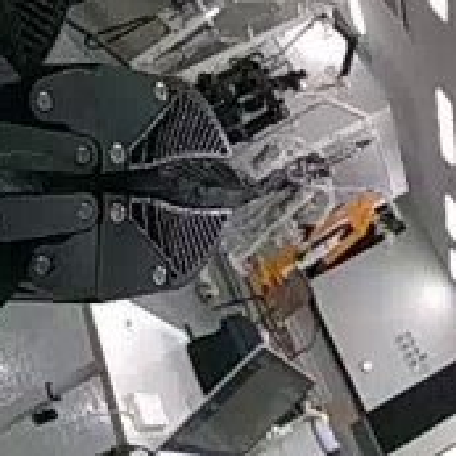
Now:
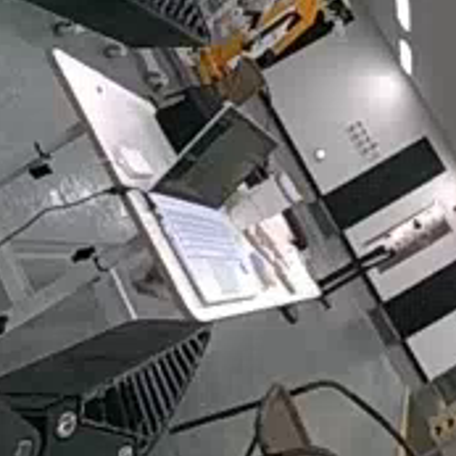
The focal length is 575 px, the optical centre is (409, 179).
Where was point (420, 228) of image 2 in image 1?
out of view
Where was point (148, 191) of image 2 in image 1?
[157, 449]
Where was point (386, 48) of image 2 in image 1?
[435, 257]
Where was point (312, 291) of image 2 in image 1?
out of view
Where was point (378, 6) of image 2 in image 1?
[428, 217]
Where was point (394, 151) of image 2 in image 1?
[443, 364]
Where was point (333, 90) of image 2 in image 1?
[382, 300]
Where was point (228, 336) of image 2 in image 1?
out of view
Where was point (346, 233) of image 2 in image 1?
out of view
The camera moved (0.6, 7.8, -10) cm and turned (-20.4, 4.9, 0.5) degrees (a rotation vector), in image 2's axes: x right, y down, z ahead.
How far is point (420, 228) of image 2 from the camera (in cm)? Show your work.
In image 1: out of view, so can't triangulate
Estimated depth ≈ 948.9 cm
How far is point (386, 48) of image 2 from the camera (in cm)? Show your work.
In image 1: (435, 257)
Lens distortion: small
Without the rotation = (435, 257) rotated by (20.4, -4.9, -0.5) degrees = (385, 50)
Parallax in y = 50 - 48 = 2 px, too small to triangulate
Estimated depth ≈ 903.0 cm
